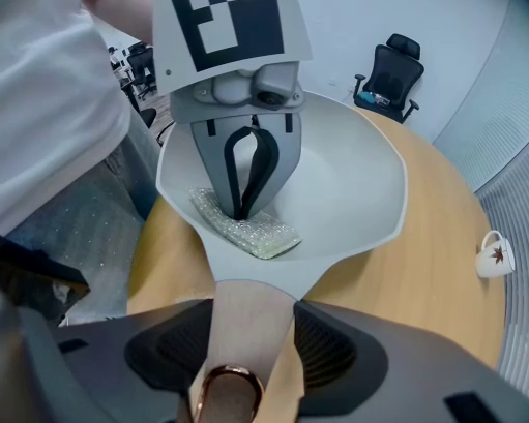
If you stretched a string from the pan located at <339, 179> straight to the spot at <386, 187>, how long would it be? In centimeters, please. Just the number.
7.9

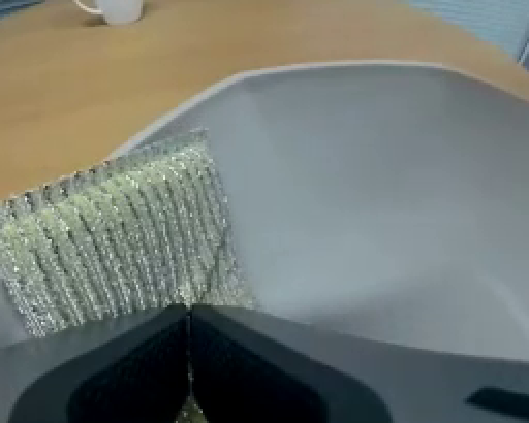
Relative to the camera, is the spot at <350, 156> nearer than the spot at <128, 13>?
Yes.

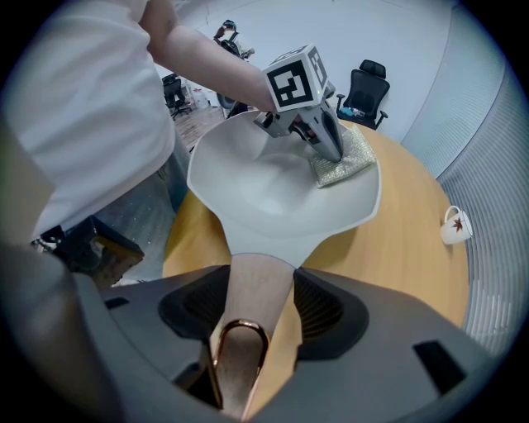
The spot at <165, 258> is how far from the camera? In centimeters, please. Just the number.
19.8

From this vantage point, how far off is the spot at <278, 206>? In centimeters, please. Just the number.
22.3

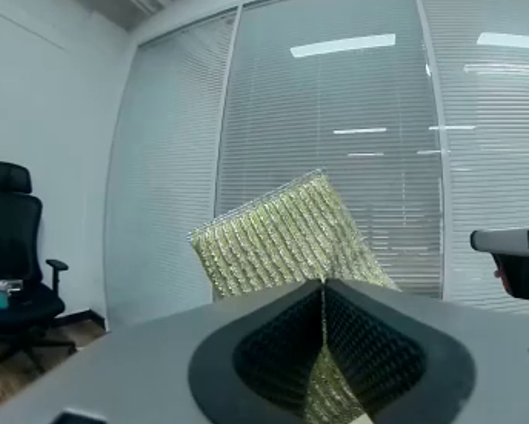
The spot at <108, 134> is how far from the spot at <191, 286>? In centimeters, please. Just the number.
147.6

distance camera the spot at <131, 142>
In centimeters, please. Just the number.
169.3

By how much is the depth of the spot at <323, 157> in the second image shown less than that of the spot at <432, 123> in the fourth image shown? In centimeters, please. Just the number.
61.7

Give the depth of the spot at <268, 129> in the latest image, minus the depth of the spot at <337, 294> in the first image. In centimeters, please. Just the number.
97.6

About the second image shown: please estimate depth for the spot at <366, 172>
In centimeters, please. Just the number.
18.1

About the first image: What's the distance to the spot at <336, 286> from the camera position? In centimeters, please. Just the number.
18.2

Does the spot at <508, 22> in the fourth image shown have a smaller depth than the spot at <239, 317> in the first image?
No.

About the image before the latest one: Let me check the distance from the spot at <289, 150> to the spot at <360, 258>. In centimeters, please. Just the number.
27.6

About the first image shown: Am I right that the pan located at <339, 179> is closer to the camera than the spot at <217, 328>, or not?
No.

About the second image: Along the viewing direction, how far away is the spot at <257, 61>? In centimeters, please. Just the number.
32.4

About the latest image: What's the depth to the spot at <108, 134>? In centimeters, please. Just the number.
182.5

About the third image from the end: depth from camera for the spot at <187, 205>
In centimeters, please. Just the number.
12.0

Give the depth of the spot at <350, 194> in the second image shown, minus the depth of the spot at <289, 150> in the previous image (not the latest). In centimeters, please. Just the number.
-9.7

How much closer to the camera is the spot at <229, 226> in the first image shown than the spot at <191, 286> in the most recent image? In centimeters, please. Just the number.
122.7

